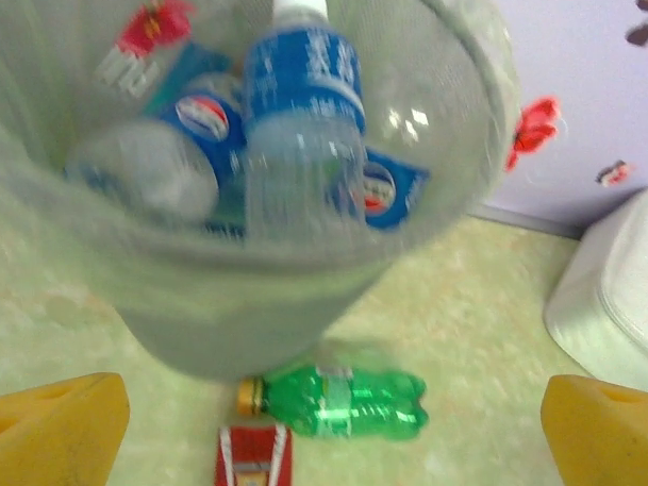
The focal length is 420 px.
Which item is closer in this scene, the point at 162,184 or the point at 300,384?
the point at 162,184

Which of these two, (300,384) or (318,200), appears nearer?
(318,200)

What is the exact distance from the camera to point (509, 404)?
44.2 cm

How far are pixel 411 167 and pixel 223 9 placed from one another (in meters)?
0.191

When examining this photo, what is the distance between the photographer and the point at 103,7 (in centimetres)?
25.2

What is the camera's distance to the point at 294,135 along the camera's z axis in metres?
0.192

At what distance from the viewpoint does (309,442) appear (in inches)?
14.83

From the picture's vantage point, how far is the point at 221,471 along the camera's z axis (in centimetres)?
30.7

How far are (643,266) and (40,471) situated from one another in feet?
1.862

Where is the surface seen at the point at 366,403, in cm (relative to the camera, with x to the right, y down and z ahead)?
(3.6, 13.4, 34.9)

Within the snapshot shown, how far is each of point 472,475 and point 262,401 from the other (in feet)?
0.717

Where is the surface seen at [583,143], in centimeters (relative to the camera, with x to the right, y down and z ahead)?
(31.3, -12.1, 49.5)

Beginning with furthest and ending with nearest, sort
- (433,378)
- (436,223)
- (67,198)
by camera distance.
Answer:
1. (433,378)
2. (436,223)
3. (67,198)

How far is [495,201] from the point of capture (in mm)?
594

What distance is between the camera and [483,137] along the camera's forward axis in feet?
0.683

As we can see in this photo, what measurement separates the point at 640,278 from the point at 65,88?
21.99 inches

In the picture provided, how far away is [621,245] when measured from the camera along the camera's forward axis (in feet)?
1.569

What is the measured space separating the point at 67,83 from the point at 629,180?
627 millimetres

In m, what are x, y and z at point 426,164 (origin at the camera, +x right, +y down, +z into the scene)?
(0.058, -0.044, 0.234)

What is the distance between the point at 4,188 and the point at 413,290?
16.14 inches

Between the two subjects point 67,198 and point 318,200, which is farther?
point 318,200

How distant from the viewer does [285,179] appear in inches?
7.52

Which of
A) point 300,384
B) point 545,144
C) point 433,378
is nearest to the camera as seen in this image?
point 300,384
